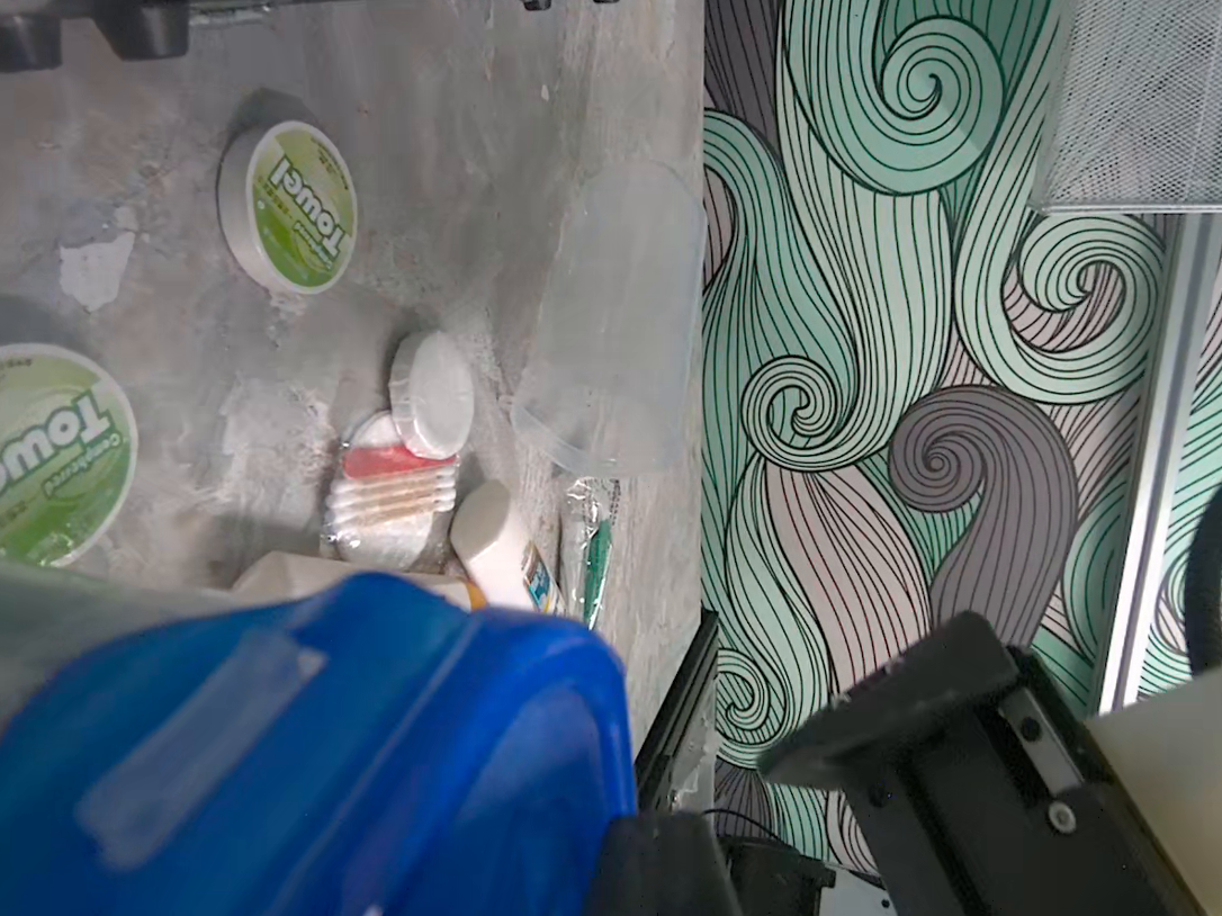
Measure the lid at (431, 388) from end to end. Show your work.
Actual size ≈ 4.4 cm
Opposite edges: (425, 332), (439, 458)
Size in the image = sqrt((439 - 425)^2 + (458 - 332)^2) = 127 px
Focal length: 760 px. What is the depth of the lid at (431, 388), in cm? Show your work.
Distance from the camera = focal length * actual size / size in the image = 760 * 4.4 / 127 = 26.3 cm
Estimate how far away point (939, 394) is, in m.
0.74
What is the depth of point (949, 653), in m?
0.19
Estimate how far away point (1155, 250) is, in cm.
65.9
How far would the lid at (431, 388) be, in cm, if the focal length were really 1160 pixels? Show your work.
Distance from the camera = focal length * actual size / size in the image = 1160 * 4.4 / 127 = 40.2 cm
